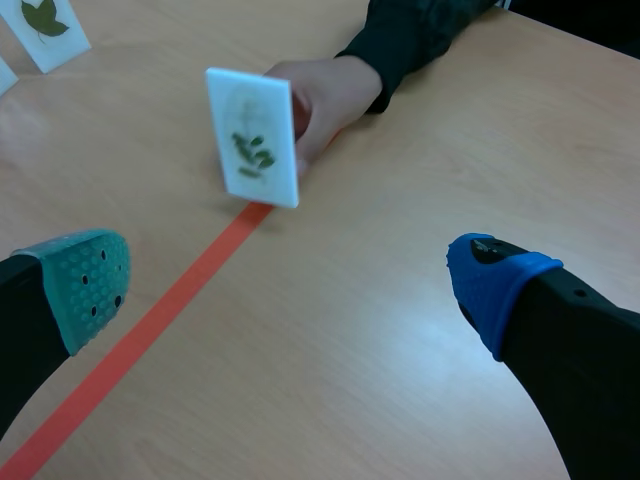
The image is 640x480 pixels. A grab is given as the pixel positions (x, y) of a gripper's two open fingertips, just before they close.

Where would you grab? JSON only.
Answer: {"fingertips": [[199, 105], [306, 130]]}

